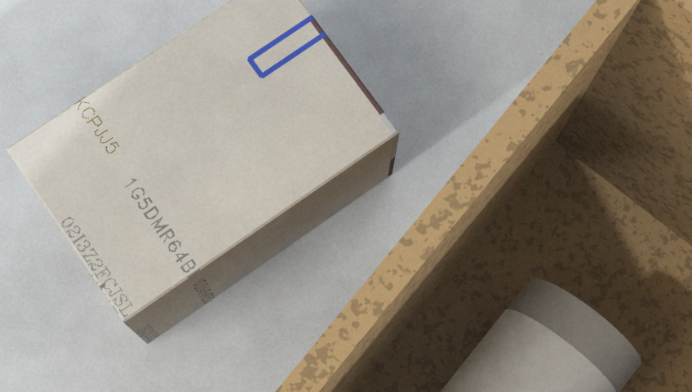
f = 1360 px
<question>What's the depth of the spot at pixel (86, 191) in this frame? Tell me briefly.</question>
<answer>I'd estimate 47 centimetres.</answer>
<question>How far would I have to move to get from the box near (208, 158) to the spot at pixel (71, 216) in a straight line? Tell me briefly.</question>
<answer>approx 5 centimetres</answer>
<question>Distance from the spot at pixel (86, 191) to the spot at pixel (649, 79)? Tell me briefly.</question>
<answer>20 centimetres</answer>
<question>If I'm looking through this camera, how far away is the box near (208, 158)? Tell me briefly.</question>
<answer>Estimated at 48 centimetres.</answer>
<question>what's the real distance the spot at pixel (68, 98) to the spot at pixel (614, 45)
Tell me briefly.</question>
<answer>About 23 centimetres, straight-line.</answer>
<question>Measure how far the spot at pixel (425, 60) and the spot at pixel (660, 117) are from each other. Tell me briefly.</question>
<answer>Straight line: 13 centimetres.</answer>
